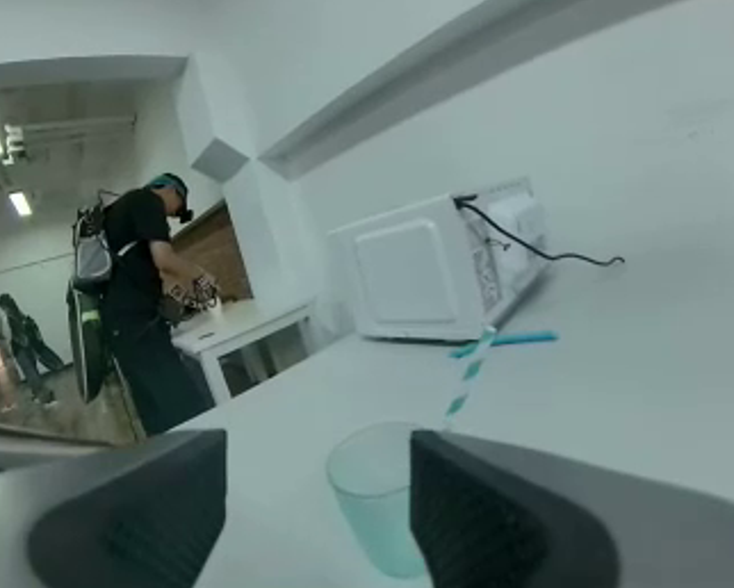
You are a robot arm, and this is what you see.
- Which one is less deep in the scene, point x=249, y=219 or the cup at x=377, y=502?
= cup at x=377, y=502
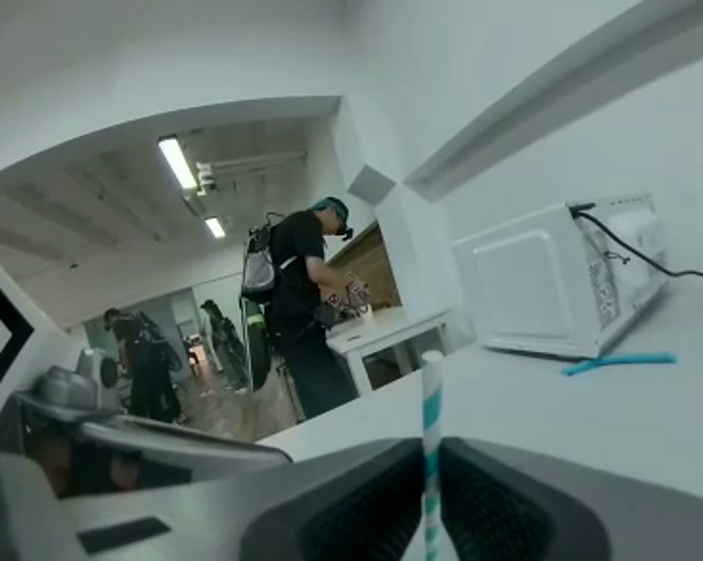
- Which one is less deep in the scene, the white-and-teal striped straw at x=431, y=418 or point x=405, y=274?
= white-and-teal striped straw at x=431, y=418
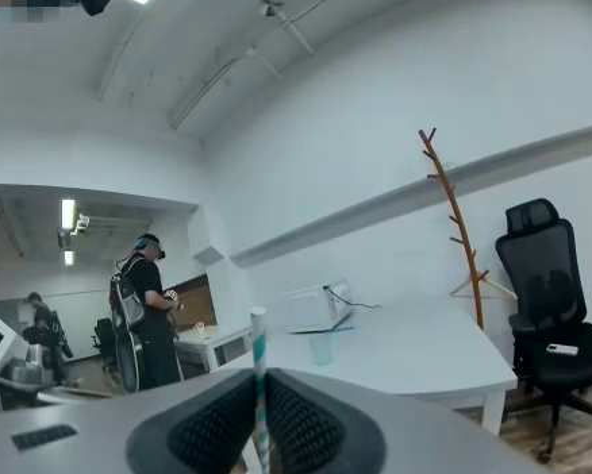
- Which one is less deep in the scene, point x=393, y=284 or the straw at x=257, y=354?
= straw at x=257, y=354
